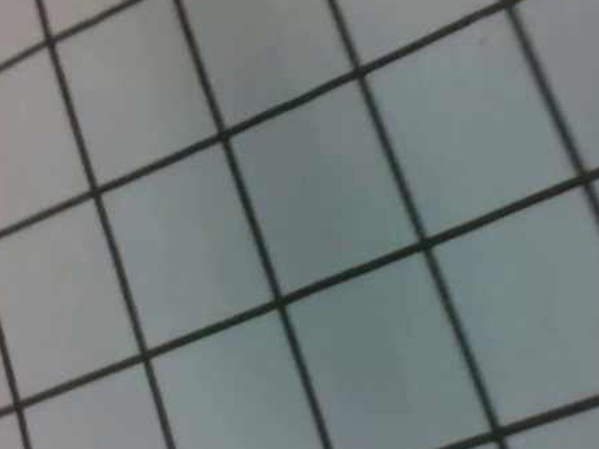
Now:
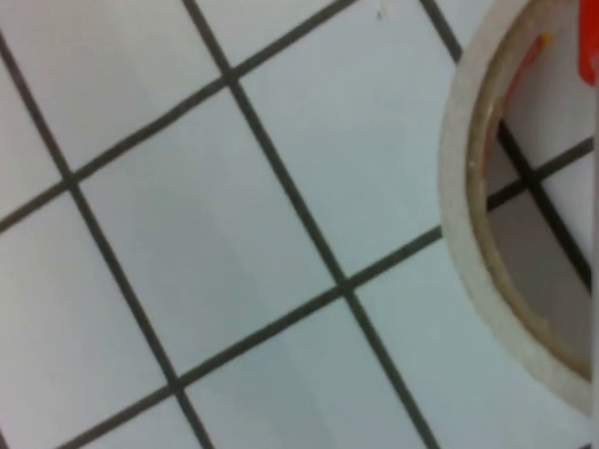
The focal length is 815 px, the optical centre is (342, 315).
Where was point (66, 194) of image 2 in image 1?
[219, 145]
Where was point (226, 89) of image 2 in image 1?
[354, 82]
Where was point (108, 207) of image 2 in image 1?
[249, 159]
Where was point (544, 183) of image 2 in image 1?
[593, 183]
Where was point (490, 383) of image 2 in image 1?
[527, 332]
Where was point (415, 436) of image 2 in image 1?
[462, 365]
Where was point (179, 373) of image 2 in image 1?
[284, 293]
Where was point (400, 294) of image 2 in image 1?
[467, 254]
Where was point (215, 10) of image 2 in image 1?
[357, 20]
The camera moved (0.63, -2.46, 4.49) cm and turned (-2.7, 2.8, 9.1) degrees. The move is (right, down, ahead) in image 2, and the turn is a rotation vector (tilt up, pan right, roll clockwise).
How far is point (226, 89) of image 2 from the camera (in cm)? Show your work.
Same point in image 1: (354, 82)
Lens distortion: small
With the camera's turn undone = (354, 82) rotated by (2.7, -2.8, -9.1) degrees = (274, 44)
Shift in x = 274 - 226 = 48 px
Pixels from centre = 274 - 342 = -68 px
Depth = (focal length · move right - pixels from centre · move ahead) / shift = (815 · 0.63 - (-68) · 4.49) / 48 = (513.45 - (-305.32)) / 48 = 818.77 / 48 = 17.1 cm
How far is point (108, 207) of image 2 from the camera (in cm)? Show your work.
Same point in image 1: (249, 159)
Lens distortion: small
With the camera's turn undone = (249, 159) rotated by (2.7, -2.8, -9.1) degrees = (180, 138)
Shift in x = 180 - 108 = 72 px
Pixels from centre = 180 - 342 = -162 px
Depth = (focal length · move right - pixels from centre · move ahead) / shift = (815 · 0.63 - (-162) · 4.49) / 72 = (513.45 - (-727.38)) / 72 = 1240.83 / 72 = 17.2 cm
